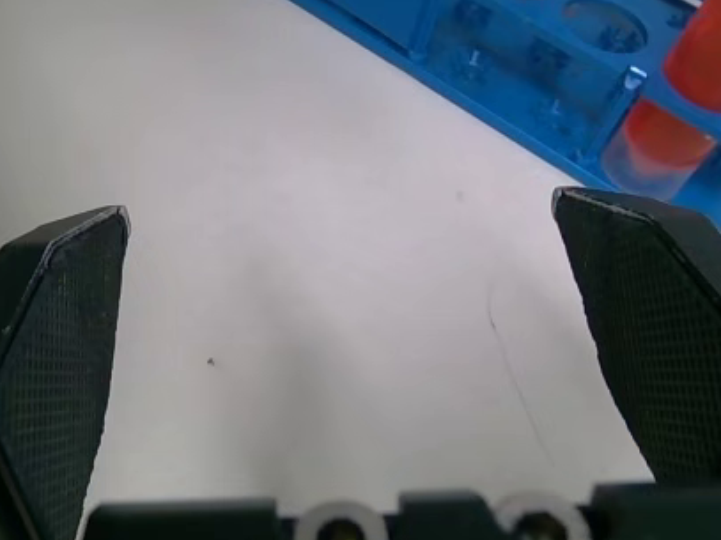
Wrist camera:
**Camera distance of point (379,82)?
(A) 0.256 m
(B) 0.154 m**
(A)

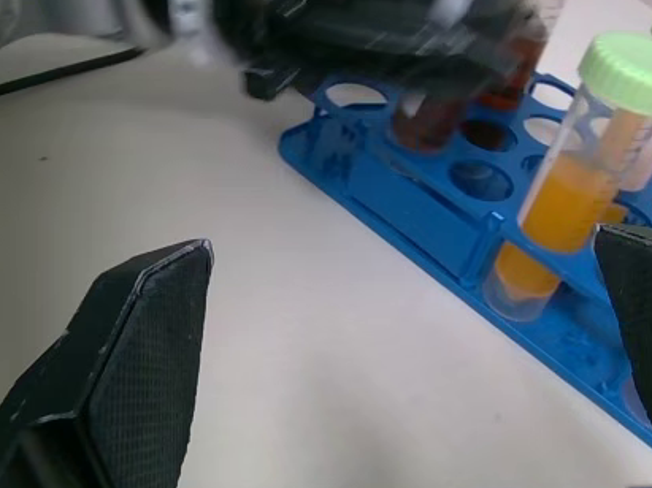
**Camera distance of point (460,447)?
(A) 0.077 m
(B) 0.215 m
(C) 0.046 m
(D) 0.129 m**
(B)

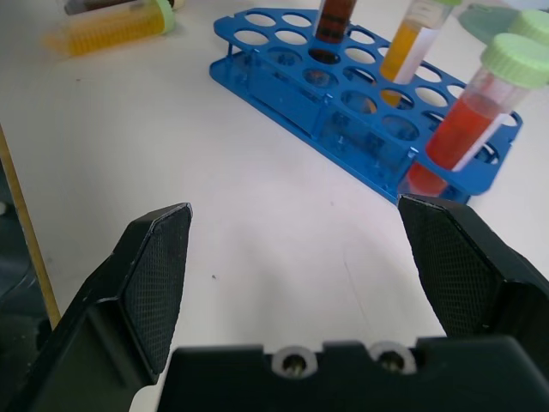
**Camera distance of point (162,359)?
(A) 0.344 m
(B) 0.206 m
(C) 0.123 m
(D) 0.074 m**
(D)

